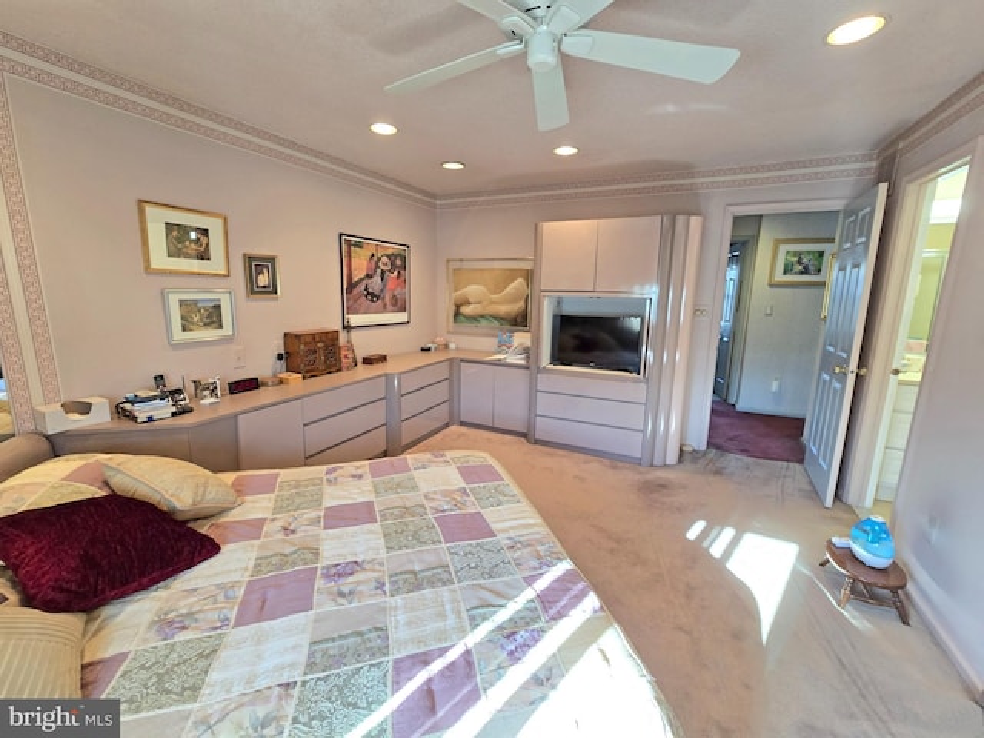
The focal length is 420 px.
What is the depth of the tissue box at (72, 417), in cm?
200.6
